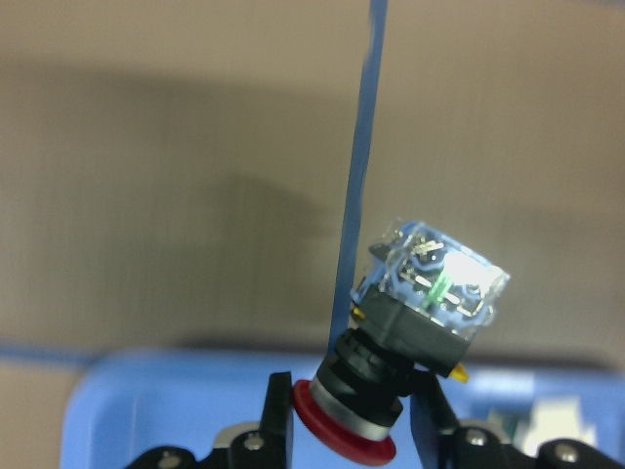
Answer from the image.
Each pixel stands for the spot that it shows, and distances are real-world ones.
Prompt: How much is the distance from the point at (x=57, y=163) to the point at (x=572, y=182)? Roughly is fine.
Response: 11 in

Prompt: What's the z-distance of the point at (x=195, y=92) from the camera? Roughly is fine.
Response: 9 in

Prompt: Which has the larger distance to the camera, the point at (x=292, y=423) or the point at (x=520, y=159)?
Response: the point at (x=520, y=159)

Prompt: Find the distance between the point at (x=229, y=73) and the camera. Roughly is fine.
Response: 9 in

Prompt: How far away from the viewer does the point at (x=57, y=163) sit? Roughly is fine.
Response: 9 in

Prompt: Looking at this photo, what's the depth of the point at (x=255, y=384)? Roughly is fine.
Response: 9 in

Prompt: Where along the depth axis is the point at (x=572, y=182), counting from the camera? Roughly is fine.
Response: 10 in

